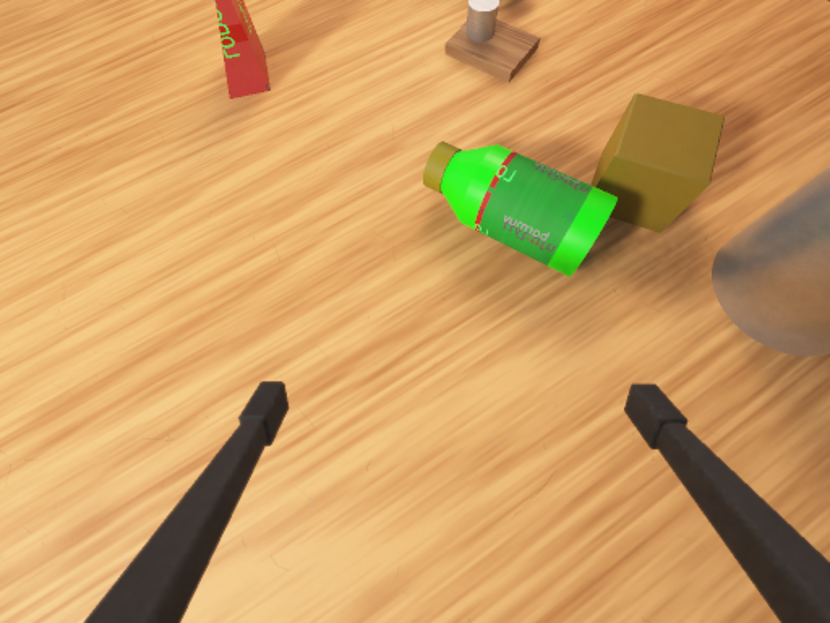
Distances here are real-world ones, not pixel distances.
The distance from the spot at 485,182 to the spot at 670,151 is 10.6 centimeters.
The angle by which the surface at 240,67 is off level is 90 degrees.
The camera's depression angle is 69 degrees.
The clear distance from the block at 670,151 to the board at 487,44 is 9.6 centimeters.
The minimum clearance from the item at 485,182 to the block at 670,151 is 1.2 centimeters.
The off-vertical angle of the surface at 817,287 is 0 degrees.
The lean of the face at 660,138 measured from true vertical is 90 degrees.
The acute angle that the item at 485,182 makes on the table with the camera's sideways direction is 32 degrees.
